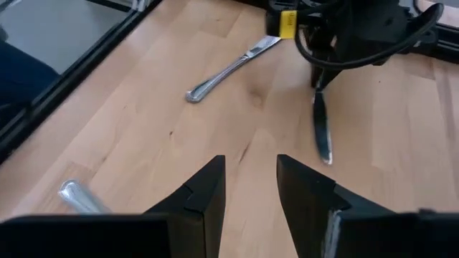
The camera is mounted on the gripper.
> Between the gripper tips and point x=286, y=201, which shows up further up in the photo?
the gripper tips
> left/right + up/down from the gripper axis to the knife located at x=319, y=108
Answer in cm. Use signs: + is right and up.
[10.7, -2.6]
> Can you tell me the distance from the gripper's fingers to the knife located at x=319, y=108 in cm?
22.5
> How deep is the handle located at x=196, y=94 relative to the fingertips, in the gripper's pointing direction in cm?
19.8
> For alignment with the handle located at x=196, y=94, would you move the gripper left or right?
left
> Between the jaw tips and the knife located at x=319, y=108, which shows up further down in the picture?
the jaw tips
